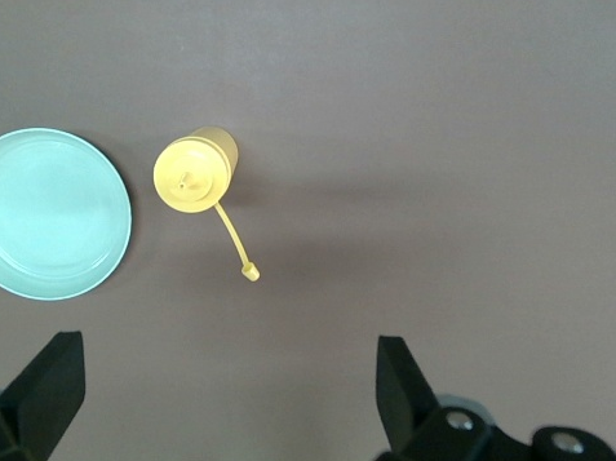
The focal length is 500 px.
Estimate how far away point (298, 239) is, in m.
0.588
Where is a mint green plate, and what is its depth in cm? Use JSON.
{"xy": [41, 202], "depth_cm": 57.4}
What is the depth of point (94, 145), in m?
0.576
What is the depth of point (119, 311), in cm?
60.0
